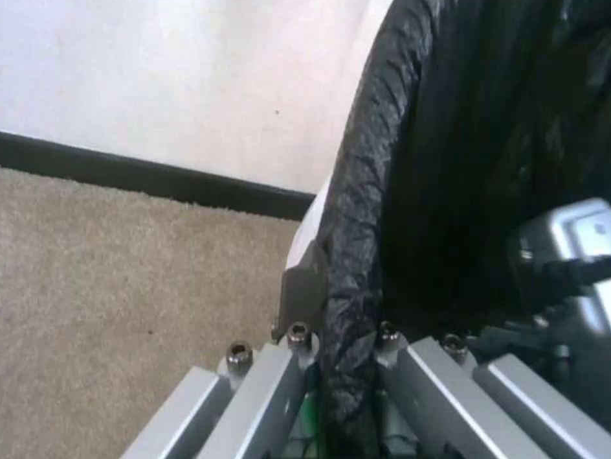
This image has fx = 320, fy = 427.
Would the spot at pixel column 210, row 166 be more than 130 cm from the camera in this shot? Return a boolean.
False

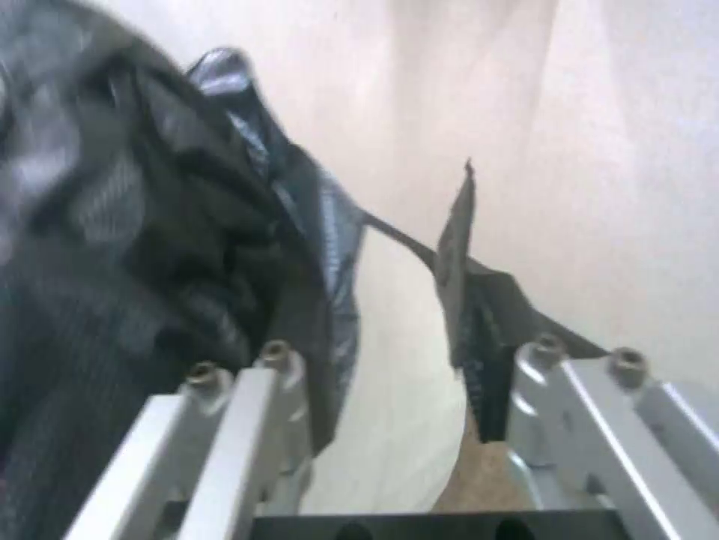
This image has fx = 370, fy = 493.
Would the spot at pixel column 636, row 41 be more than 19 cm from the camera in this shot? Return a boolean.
True

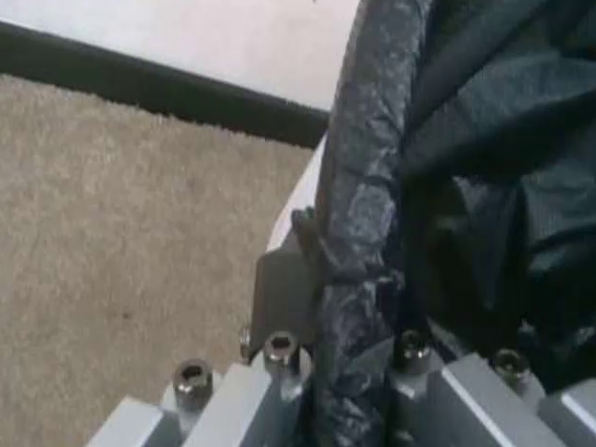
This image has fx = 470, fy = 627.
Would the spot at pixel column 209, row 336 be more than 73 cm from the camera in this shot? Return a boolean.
False

